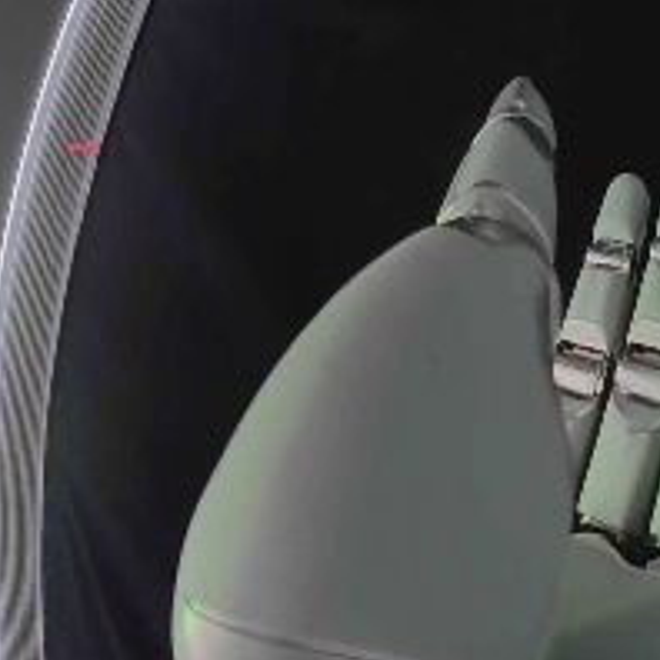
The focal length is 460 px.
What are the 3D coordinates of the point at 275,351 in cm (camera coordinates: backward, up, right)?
(-74.7, -2.8, -8.9)

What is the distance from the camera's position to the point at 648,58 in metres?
0.450

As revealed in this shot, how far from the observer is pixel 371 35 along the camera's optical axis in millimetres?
710

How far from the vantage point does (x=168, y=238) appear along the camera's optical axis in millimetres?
950

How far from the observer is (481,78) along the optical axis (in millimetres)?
588

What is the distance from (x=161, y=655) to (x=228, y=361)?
0.529m

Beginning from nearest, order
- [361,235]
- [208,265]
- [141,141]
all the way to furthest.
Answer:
[361,235], [208,265], [141,141]

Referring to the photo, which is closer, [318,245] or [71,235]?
[318,245]

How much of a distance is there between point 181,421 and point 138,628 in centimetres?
40.7

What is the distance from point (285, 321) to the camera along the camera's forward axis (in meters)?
0.741

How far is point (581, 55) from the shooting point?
1.656ft

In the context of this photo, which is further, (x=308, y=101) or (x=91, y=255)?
(x=91, y=255)

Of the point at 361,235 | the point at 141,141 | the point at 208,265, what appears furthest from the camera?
the point at 141,141

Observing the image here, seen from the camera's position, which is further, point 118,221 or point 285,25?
point 118,221

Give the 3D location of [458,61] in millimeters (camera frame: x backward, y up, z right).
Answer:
(-612, 322, 178)

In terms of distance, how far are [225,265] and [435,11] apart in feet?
1.657

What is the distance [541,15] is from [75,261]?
122.8cm

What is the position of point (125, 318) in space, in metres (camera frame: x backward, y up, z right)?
(-1.017, 0.012, -0.468)

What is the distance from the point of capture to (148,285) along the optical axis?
97.5 cm

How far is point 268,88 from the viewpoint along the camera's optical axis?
0.833 meters

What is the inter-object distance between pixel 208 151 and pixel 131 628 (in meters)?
0.825

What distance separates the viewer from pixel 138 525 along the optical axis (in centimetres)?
92.9

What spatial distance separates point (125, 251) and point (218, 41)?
0.433 metres
